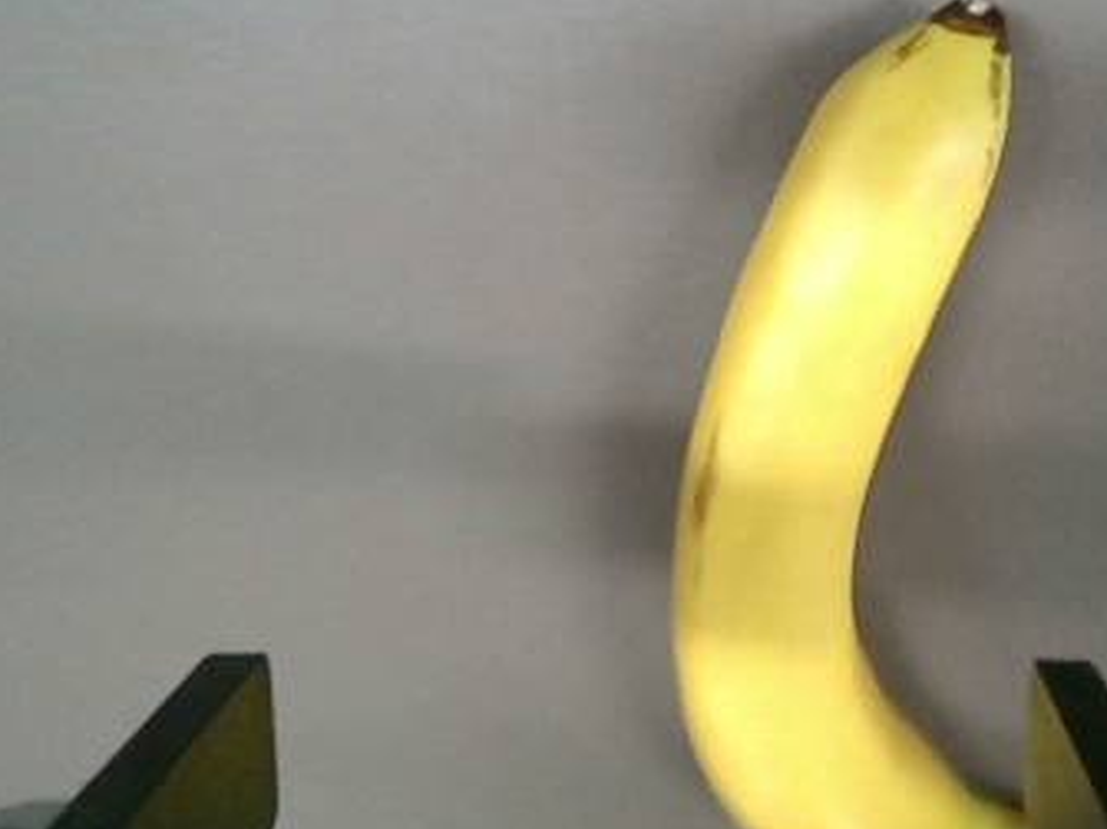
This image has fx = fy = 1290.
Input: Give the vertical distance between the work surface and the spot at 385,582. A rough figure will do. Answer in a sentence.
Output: Its height is 0 cm.
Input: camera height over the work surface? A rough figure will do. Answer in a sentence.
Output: The camera is at 26 cm.
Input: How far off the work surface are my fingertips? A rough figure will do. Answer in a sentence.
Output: The drop is 11 cm.
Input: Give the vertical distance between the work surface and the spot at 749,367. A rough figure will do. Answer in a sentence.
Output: It's 3 cm up.
